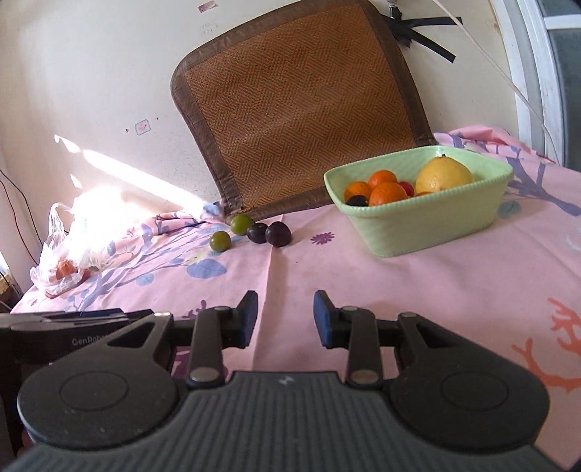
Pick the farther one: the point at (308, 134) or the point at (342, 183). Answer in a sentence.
Between the point at (308, 134) and the point at (342, 183), the greater distance from the camera belongs to the point at (308, 134).
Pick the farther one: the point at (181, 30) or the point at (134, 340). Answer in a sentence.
Between the point at (181, 30) and the point at (134, 340), the greater distance from the camera belongs to the point at (181, 30).
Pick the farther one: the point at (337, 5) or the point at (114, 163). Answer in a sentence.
Between the point at (337, 5) and the point at (114, 163), the greater distance from the camera belongs to the point at (114, 163).
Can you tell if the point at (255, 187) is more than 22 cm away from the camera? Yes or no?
yes
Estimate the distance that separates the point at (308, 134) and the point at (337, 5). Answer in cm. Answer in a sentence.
The distance separating the point at (308, 134) and the point at (337, 5) is roughly 23.8 cm.
